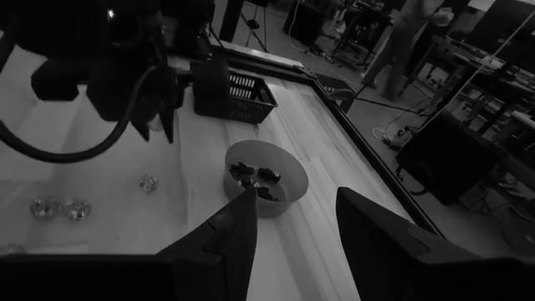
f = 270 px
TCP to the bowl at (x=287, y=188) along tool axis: 27 cm
